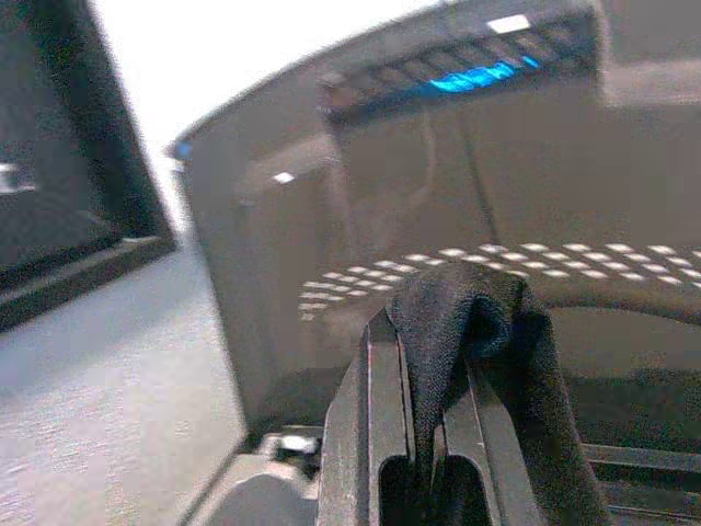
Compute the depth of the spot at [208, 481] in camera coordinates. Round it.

It's about 34 cm away.

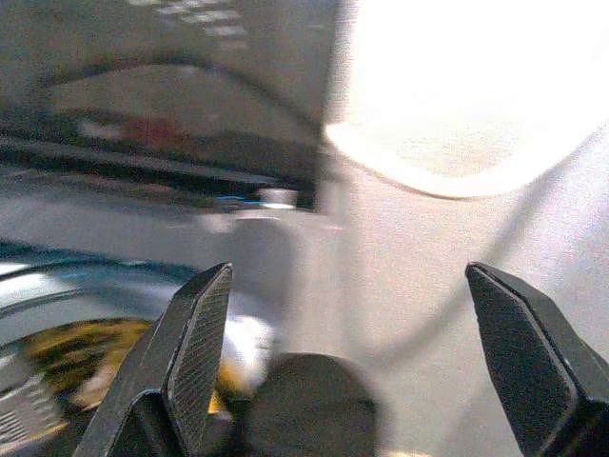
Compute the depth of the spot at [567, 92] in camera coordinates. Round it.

It's about 40 cm away.

